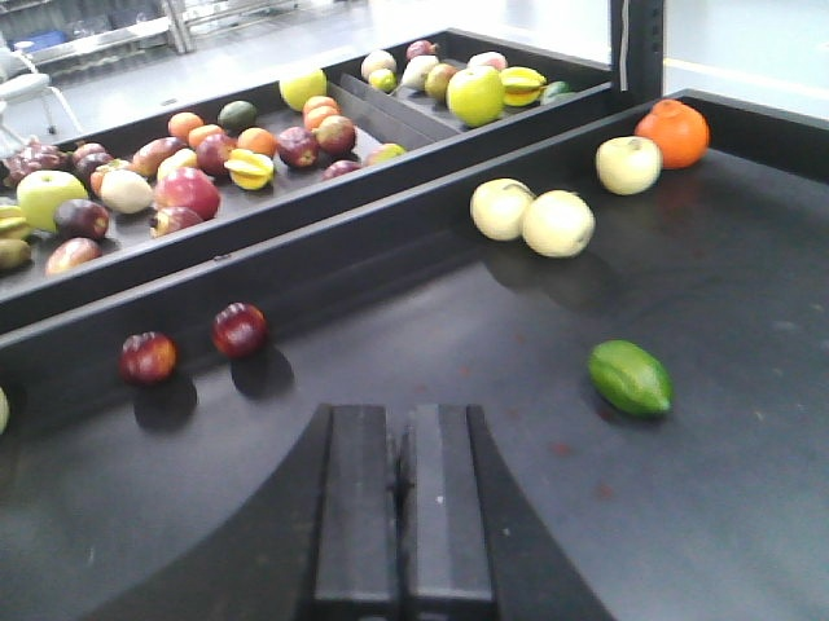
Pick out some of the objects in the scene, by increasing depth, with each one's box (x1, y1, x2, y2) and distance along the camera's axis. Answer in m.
- black tray: [0, 92, 829, 621]; 0.701 m
- red apple: [119, 331, 177, 386]; 0.716 m
- red apple: [211, 303, 268, 358]; 0.728 m
- orange fruit: [635, 98, 710, 169]; 0.897 m
- black tray: [0, 30, 614, 332]; 0.938 m
- red apple: [149, 207, 203, 238]; 0.959 m
- red apple: [323, 159, 361, 180]; 1.009 m
- red apple: [154, 167, 221, 220]; 1.043 m
- green apple: [17, 169, 89, 233]; 1.108 m
- green apple: [447, 66, 504, 128]; 1.178 m
- red apple: [277, 127, 320, 168]; 1.196 m
- red apple: [315, 115, 356, 157]; 1.203 m
- red apple: [196, 132, 237, 176]; 1.219 m
- orange fruit: [237, 127, 278, 157]; 1.227 m
- orange fruit: [304, 106, 339, 131]; 1.274 m
- orange fruit: [302, 96, 339, 116]; 1.332 m
- orange fruit: [187, 124, 225, 149]; 1.353 m
- orange fruit: [168, 111, 205, 141]; 1.424 m
- green apple: [278, 69, 328, 111]; 1.485 m

